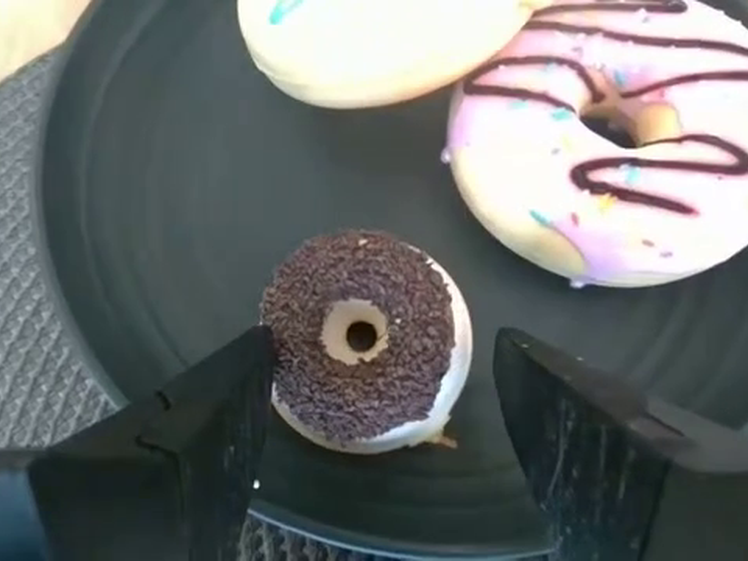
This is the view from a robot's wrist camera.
If the gripper were directly over the pink-iced donut seen at 627,133 but should be over the pale cream donut seen at 379,38, which way should it shift to correct the error, left or right? Answer: Left
Does dragging the dark plate seen at 136,234 leftward take it away from the middle of the image? Answer: Yes
Moving the center of a region of interest from the pink-iced donut seen at 627,133 over to the small chocolate-sprinkled donut seen at 366,359, is the horizontal move to the left or right? Answer: Left
If a level laser beam moves downward across the image from its top, which of the small chocolate-sprinkled donut seen at 366,359 or the pale cream donut seen at 379,38 does it cross first? Answer: The pale cream donut
